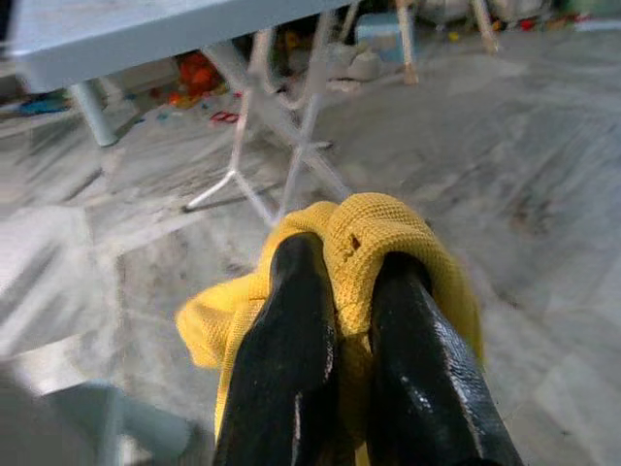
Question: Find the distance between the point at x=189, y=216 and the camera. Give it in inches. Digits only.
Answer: 51.7

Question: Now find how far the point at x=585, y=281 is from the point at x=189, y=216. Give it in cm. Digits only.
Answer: 114.1

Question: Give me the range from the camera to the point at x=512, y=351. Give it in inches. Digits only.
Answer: 34.5

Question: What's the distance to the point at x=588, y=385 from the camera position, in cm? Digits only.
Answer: 82.1

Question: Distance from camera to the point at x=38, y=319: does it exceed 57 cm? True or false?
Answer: true

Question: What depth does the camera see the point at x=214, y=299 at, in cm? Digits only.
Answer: 12.4

